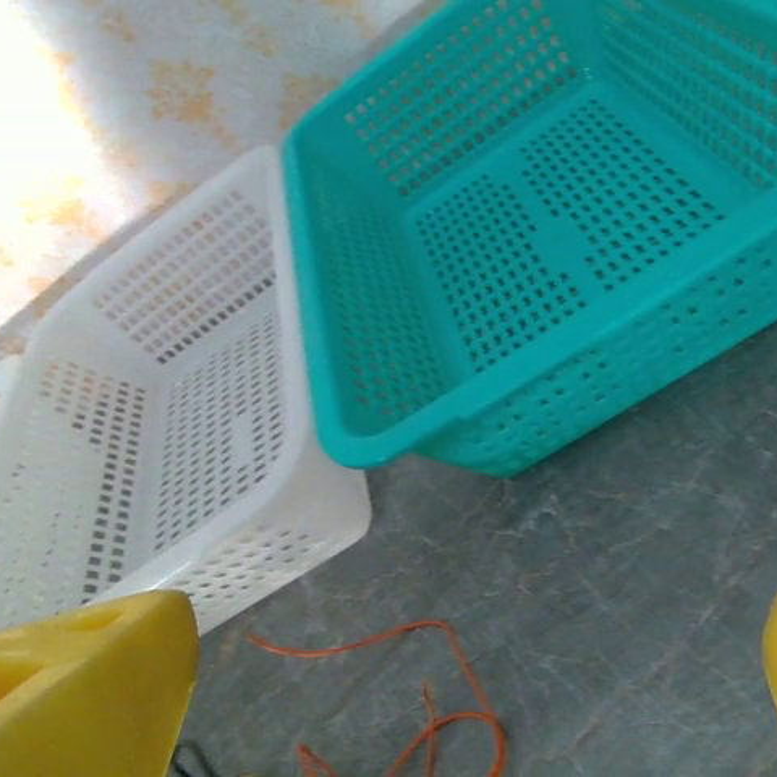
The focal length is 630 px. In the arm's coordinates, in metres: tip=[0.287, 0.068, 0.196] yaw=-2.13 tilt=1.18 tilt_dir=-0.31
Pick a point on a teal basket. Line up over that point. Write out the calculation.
Teal basket: pixel (557, 201)
Where the gripper would land: (752, 760)
Gap right in the picture: about -0.042 m
Gap up in the picture: about 0.333 m
Picture right, in the arm's axes = (cos(yaw), sin(yaw)) = (cos(-2.13), sin(-2.13)) = (-0.531, -0.848)
Picture up, in the arm's axes = (-sin(yaw), cos(yaw)) = (0.848, -0.531)
Move = gap right * picture right + gap up * picture up = -0.042 * (-0.531, -0.848) + 0.333 * (0.848, -0.531) = (0.305, -0.141) m
New position = tip + move = (0.287, 0.068) + (0.305, -0.141) = (0.592, -0.073) m
Length of the move = sqrt(0.305^2 + (-0.141)^2) = 0.336 m
Lined up before moving (within 0.02 m)? 0.336 >= 0.02, so no
